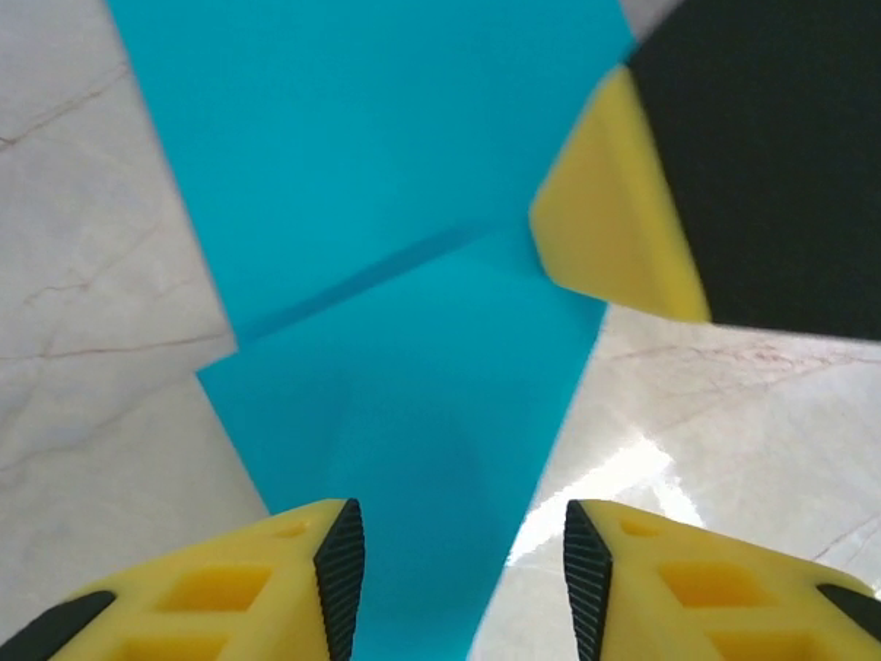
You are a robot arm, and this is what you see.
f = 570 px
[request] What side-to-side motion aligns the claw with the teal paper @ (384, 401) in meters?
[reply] Left: 0.016 m
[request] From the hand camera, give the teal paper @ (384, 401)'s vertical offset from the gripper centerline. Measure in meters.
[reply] Up: 0.005 m
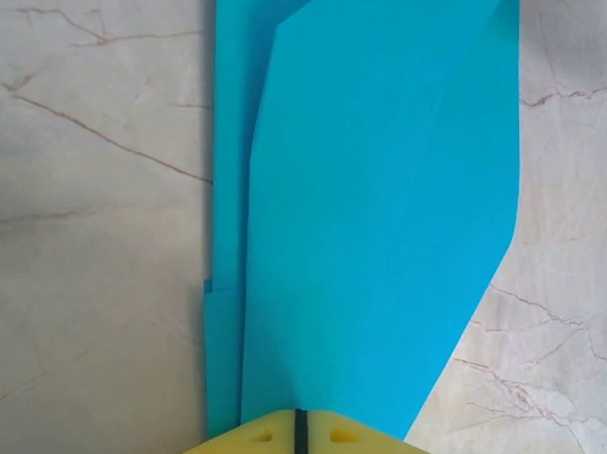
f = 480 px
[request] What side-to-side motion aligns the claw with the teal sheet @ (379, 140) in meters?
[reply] Right: 0.016 m
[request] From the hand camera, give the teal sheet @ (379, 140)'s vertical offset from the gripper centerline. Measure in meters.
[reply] Up: 0.051 m
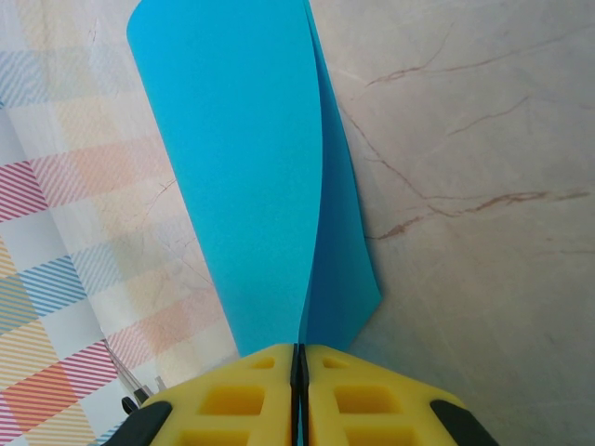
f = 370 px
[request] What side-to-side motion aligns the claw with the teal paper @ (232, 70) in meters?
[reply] Left: 0.018 m
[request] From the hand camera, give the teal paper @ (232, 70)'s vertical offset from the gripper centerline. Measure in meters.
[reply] Up: 0.066 m
